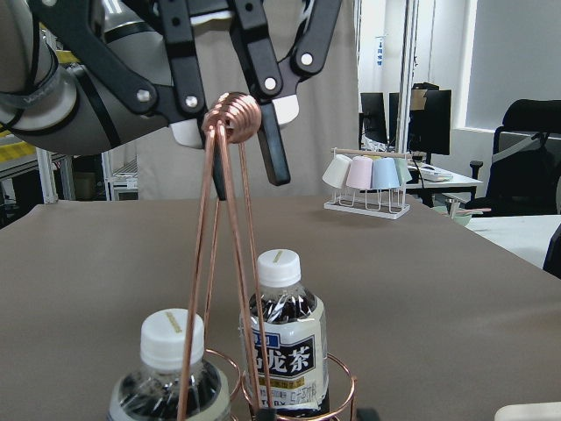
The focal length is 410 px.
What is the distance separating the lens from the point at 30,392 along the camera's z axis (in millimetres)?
462

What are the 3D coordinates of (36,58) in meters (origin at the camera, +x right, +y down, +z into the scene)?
(-0.234, -0.144, 0.385)

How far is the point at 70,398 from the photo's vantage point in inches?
17.81

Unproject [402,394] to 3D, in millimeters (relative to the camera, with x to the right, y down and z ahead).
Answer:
(138, 210, 460)

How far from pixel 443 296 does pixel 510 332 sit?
0.126m

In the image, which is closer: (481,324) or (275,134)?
(275,134)

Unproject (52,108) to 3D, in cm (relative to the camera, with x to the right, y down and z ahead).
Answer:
(-24.5, -10.8, 43.2)

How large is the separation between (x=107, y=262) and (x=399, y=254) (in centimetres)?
61.0

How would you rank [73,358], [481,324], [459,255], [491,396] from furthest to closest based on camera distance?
1. [459,255]
2. [481,324]
3. [73,358]
4. [491,396]

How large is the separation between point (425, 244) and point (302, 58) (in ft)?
2.746

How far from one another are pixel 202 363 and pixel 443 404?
338 mm

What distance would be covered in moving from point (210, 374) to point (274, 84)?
0.159 meters

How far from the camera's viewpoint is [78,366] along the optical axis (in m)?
0.507

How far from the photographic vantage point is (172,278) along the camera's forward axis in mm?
758

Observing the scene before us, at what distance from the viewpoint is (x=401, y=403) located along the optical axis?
44.5 cm

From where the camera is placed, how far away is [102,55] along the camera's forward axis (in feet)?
0.533

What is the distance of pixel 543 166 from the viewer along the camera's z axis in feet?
9.370

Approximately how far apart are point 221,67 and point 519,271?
4.961 ft

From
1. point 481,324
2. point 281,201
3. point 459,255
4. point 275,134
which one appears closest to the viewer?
point 275,134

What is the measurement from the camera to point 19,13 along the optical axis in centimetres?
35.2

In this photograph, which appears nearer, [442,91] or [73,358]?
[73,358]

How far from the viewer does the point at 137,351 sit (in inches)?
21.15

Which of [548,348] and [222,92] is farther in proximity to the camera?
[222,92]
